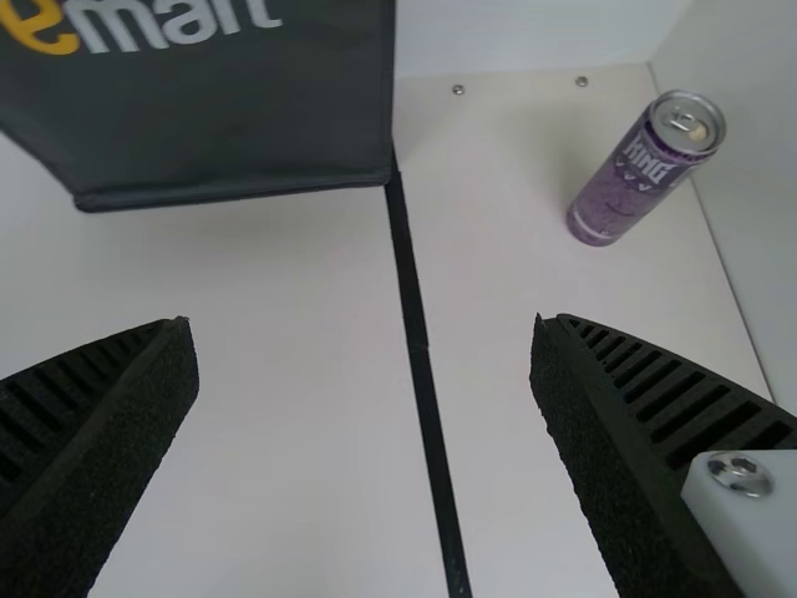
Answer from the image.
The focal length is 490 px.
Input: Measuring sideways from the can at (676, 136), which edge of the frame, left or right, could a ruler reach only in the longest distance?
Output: left
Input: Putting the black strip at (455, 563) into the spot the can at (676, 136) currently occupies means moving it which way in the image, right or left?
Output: right
